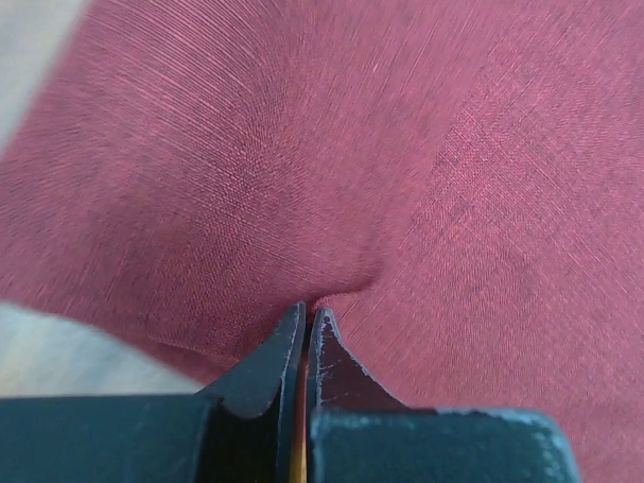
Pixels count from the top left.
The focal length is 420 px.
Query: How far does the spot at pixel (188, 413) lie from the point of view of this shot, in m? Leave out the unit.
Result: 0.033
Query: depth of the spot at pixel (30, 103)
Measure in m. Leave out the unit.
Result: 0.132
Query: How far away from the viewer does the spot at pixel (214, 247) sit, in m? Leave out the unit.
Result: 0.161
